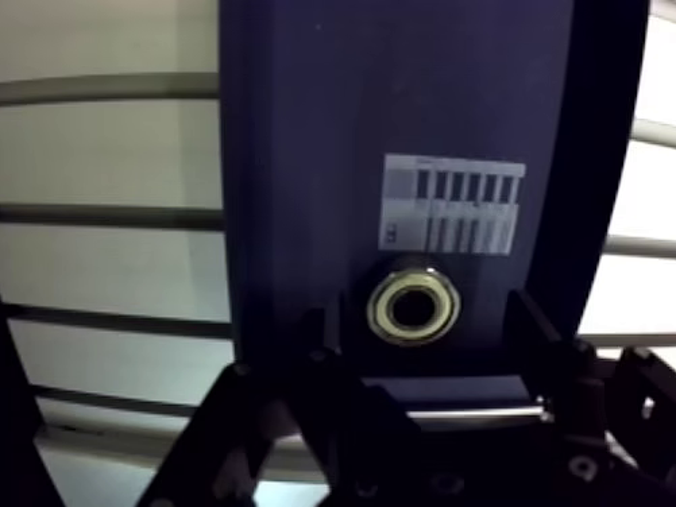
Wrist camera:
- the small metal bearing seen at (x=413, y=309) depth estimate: 7.4 inches
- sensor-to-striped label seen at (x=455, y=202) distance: 7.0 inches
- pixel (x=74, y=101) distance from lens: 6.5 inches
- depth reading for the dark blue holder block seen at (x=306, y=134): 6.5 inches
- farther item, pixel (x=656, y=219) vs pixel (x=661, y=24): Pixel (x=656, y=219)
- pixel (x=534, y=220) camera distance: 7.1 inches
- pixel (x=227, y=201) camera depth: 5.8 inches
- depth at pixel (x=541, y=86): 6.2 inches
